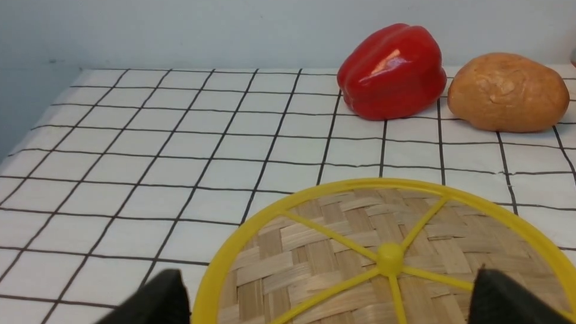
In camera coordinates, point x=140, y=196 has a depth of 0.403 m.
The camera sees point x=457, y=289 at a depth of 0.272 m.
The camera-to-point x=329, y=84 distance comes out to 0.529 m.
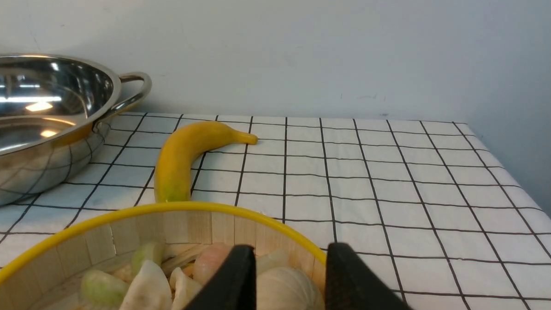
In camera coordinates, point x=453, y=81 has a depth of 0.566 m.
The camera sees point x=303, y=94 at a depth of 0.578 m.
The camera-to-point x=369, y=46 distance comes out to 0.541 m.
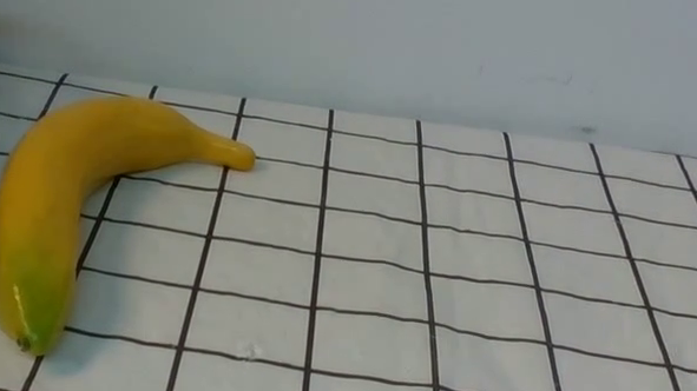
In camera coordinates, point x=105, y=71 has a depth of 0.581 m.
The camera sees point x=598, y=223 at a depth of 0.525 m.
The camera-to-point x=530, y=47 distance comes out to 0.575 m.
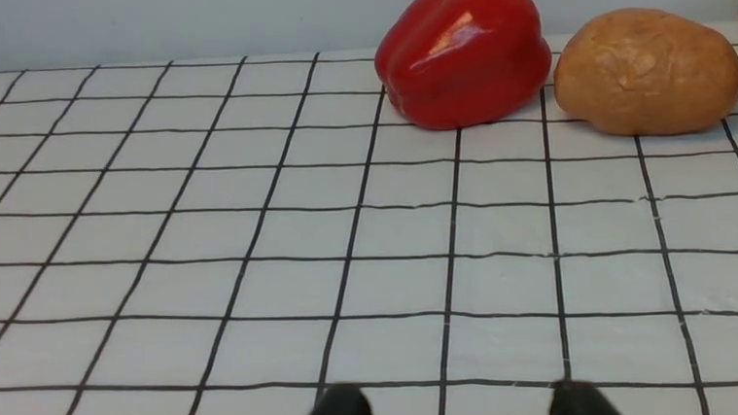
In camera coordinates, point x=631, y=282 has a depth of 0.356 m.
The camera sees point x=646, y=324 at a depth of 0.336 m.
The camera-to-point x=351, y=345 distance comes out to 0.347 m.
